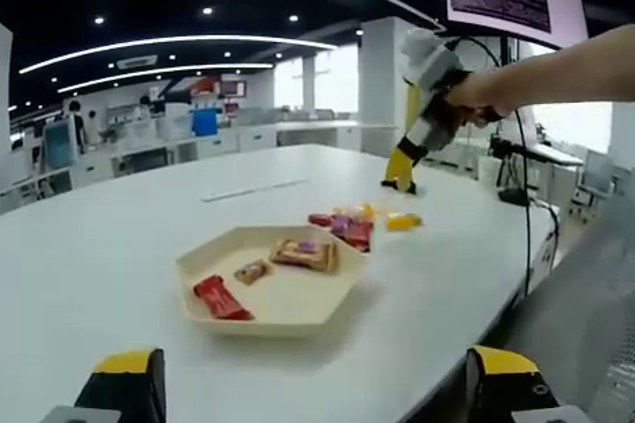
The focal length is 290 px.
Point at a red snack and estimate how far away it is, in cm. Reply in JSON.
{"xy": [210, 291], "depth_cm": 27.1}
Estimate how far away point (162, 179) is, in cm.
84.5
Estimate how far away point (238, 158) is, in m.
1.08
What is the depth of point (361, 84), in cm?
425.5
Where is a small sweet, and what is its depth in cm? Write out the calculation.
Position in the image: (254, 270)
Edge pixels: (238, 280), (265, 262)
Size in pixels = √((265 − 238)² + (280 − 262)²) = 32 px
Physical size ≈ 3.8 cm
Distance from the camera = focal length × physical size ÷ size in pixels = 290 × 3.8 ÷ 32 = 34.4 cm
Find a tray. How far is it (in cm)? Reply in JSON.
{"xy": [291, 302], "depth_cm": 28.4}
